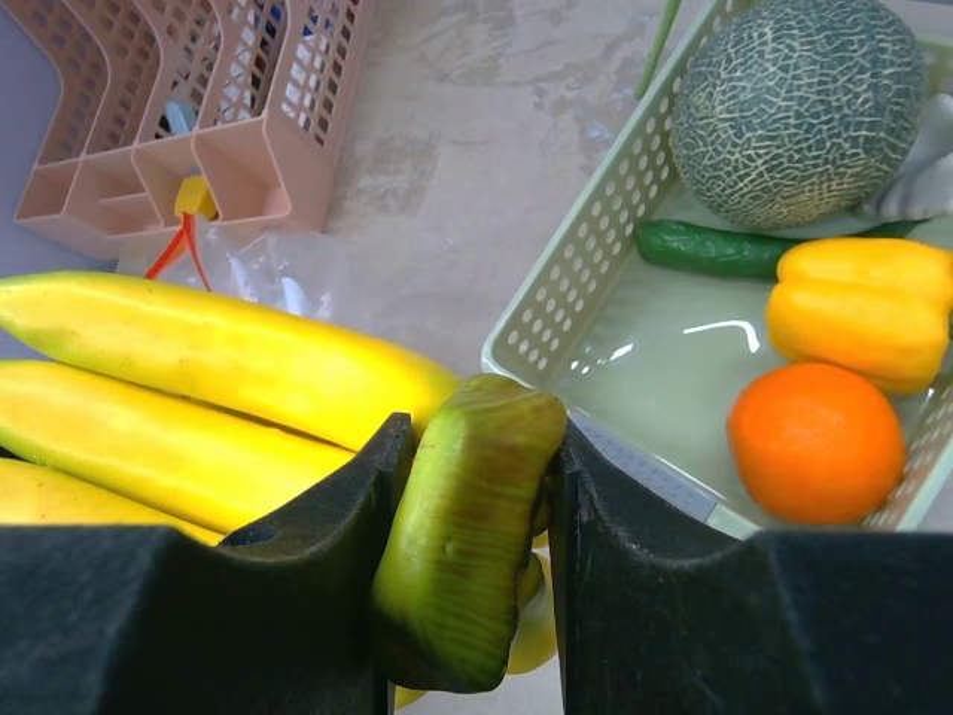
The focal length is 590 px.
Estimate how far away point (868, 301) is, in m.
0.268
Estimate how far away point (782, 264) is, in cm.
30.6
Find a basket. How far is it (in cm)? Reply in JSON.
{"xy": [590, 279], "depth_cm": 37.1}
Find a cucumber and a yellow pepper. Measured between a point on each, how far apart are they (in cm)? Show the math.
Cucumber: pixel (687, 246), depth ~ 35.2 cm
Yellow pepper: pixel (855, 304), depth ~ 27.1 cm
Gap across the image ~ 6.7 cm
Depth gap = 35.2 - 27.1 = 8.1 cm
Total distance = sqrt(gap across the image**2 + depth gap**2) = sqrt(6.7**2 + 8.1**2) = 10.5 cm
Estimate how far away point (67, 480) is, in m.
0.167
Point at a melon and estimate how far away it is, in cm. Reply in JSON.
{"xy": [795, 112], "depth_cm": 26.1}
